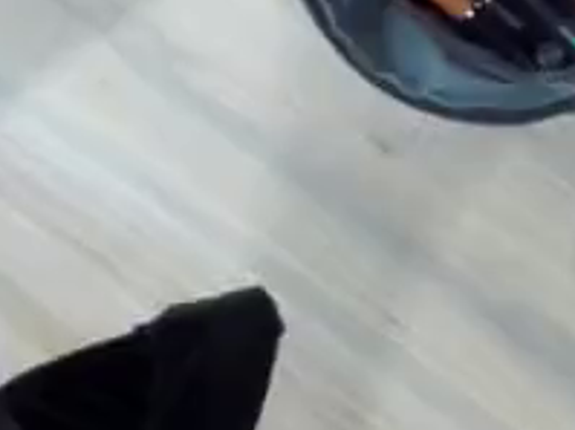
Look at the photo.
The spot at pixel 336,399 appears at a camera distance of 48.5cm.
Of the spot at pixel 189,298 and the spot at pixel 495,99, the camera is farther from the spot at pixel 189,298.
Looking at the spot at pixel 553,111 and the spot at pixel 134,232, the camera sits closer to the spot at pixel 553,111.
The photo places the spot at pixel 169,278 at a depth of 51.5cm.
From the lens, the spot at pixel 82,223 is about 53.2cm away.
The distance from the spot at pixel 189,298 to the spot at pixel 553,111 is 22.8cm.
